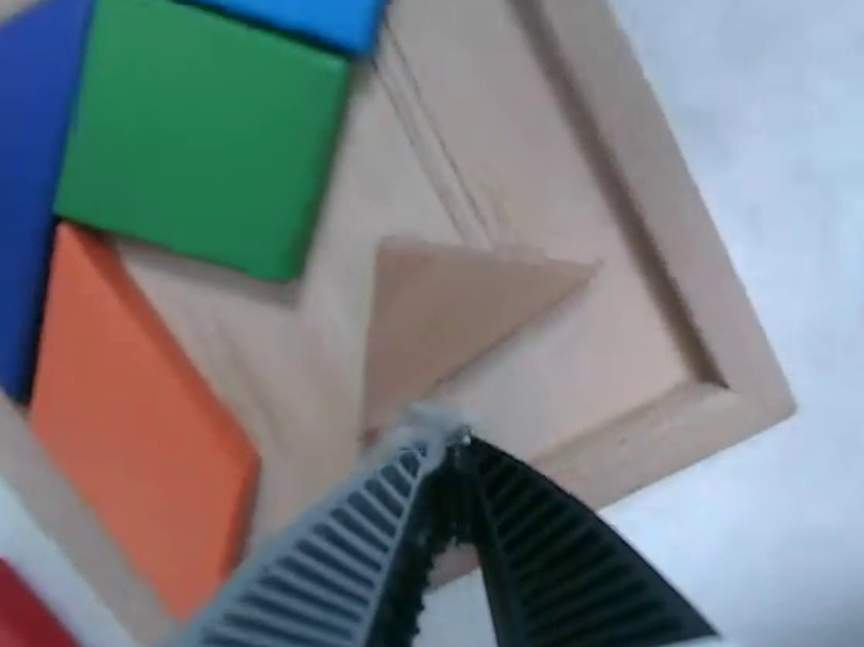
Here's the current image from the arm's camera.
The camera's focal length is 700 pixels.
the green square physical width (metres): 0.038
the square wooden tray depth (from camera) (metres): 0.124
